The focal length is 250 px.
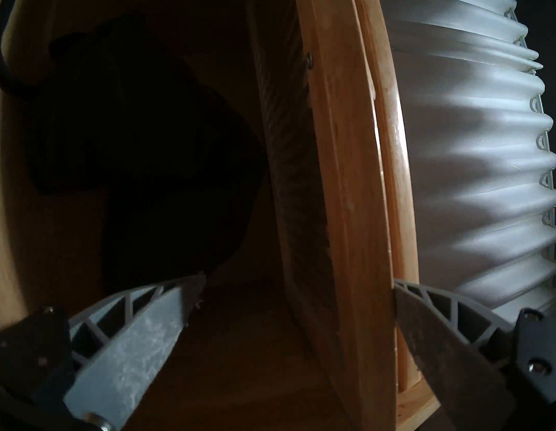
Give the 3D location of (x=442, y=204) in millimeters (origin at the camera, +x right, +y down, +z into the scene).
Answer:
(763, -51, 1086)

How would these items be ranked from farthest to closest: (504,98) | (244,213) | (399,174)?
(504,98), (244,213), (399,174)

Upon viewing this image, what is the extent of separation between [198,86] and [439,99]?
124.2 cm

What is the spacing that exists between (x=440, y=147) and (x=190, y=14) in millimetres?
1149

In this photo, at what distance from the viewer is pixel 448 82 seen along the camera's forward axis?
1.024 meters

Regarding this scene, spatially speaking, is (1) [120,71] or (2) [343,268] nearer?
(2) [343,268]

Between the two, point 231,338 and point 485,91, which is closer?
point 231,338

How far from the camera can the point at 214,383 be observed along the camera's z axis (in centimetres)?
17.8

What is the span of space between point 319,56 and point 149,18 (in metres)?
0.318

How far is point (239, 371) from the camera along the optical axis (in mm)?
187

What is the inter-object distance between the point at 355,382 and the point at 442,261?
1.245 meters

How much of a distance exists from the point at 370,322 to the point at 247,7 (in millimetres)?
334

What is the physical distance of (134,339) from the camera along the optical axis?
0.225 feet

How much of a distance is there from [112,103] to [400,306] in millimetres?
178

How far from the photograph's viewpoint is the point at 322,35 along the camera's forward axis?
0.089m

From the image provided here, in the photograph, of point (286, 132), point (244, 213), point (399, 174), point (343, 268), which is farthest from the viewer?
point (244, 213)

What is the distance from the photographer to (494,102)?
3.573ft

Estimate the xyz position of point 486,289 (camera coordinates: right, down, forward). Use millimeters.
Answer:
(1111, 403, 1165)

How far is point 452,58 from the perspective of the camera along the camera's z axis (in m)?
1.014

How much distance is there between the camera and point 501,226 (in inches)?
46.14

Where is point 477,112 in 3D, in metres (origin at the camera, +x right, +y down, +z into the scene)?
(0.980, -0.506, 1.058)

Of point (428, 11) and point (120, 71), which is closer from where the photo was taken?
point (120, 71)

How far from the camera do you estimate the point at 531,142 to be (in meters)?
1.189
